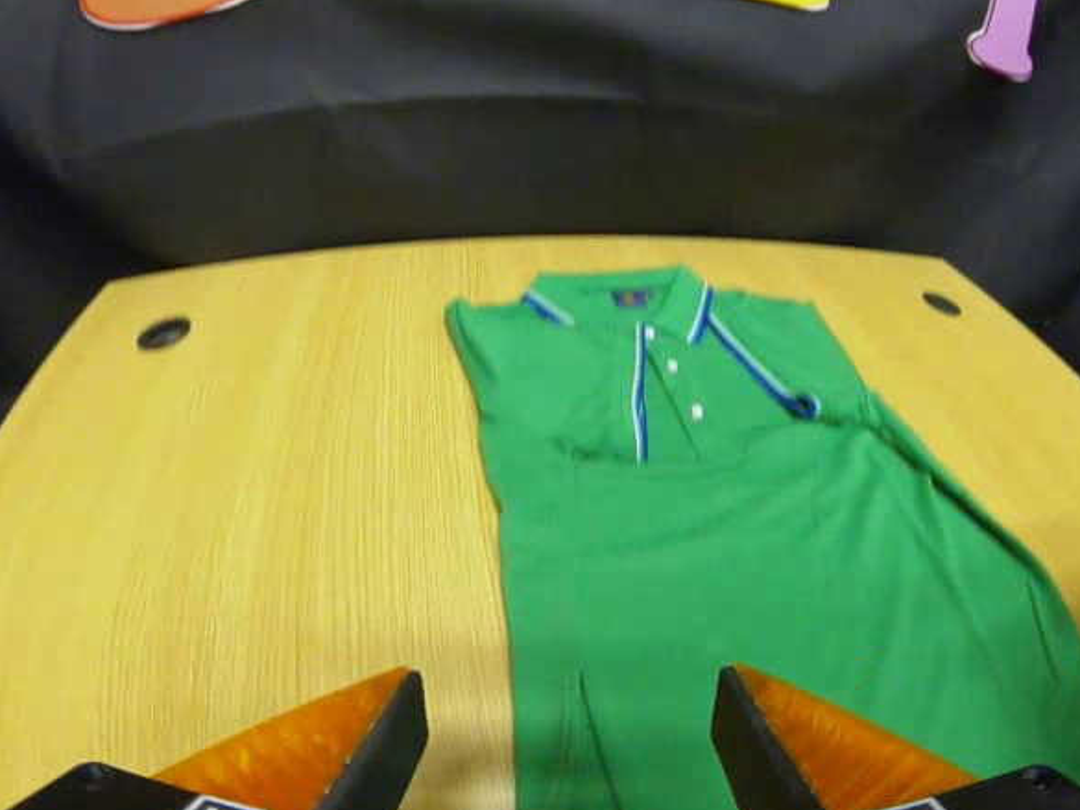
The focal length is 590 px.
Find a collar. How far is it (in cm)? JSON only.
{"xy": [576, 297], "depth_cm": 46.5}
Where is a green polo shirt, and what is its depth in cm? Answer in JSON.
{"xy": [741, 524], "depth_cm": 30.5}
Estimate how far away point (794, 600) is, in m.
0.271
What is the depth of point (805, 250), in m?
0.625
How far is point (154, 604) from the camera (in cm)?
23.7
